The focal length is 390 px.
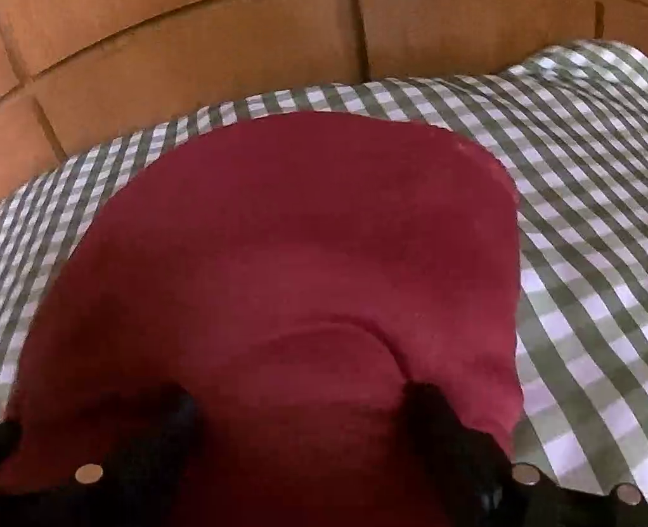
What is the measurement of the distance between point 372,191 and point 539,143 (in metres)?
0.221

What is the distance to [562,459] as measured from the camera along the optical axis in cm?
10.7

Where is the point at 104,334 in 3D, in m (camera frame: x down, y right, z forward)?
(0.023, -0.075, 0.116)

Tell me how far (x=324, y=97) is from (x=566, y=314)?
28.2 cm

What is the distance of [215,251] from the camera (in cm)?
12.3

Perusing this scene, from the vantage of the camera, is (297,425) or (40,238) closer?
(297,425)

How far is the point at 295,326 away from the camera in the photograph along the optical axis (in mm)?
106

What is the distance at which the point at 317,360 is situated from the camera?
0.100m

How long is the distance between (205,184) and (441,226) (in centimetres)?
9.5

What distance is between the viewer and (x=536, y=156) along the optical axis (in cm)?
26.4

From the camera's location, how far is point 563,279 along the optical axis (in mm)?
172

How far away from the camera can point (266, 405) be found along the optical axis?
94mm

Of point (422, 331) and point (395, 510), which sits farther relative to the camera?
point (422, 331)

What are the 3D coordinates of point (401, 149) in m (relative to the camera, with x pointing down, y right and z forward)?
(-0.049, 0.033, 0.158)

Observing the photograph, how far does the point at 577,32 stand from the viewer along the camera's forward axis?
1.279 ft

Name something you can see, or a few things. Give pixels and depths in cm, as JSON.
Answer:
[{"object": "garment", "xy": [291, 270], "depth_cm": 11.6}]

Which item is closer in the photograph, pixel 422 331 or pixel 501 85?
pixel 422 331

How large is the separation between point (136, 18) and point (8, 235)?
0.269 metres
